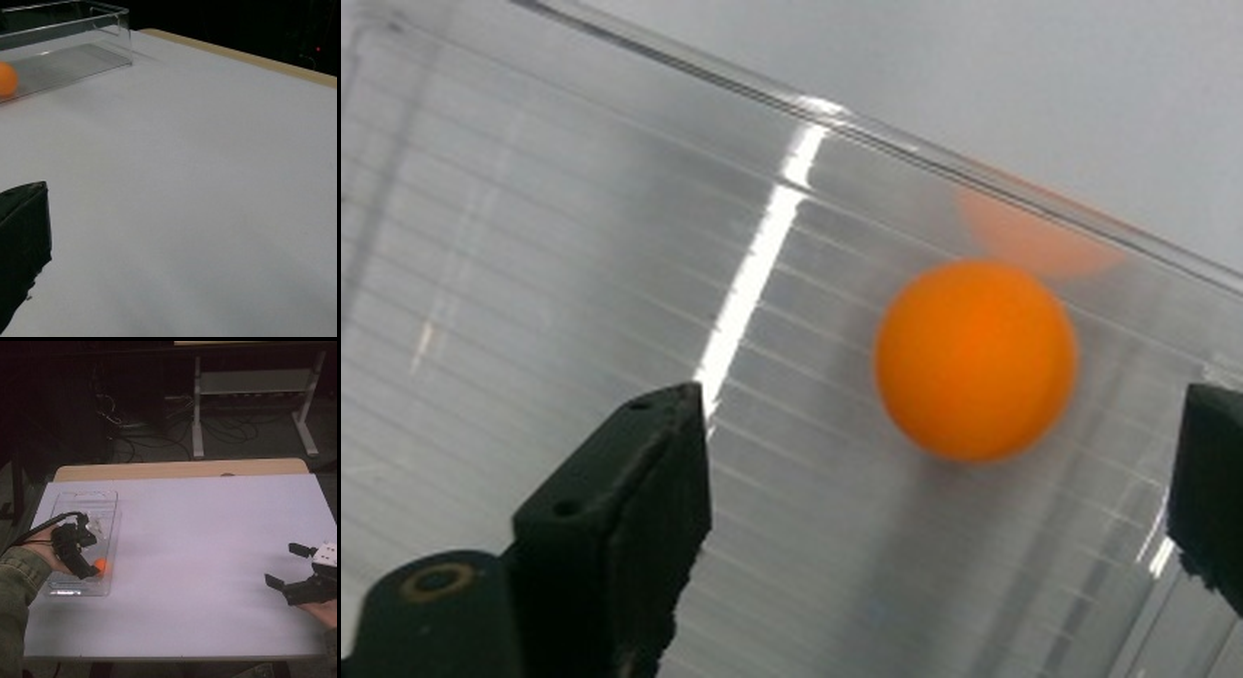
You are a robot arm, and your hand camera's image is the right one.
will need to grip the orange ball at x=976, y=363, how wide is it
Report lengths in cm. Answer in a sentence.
Edge to edge, the orange ball at x=976, y=363 spans 3.7 cm.
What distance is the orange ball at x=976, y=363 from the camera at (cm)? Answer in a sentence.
The orange ball at x=976, y=363 is at a depth of 12.1 cm.
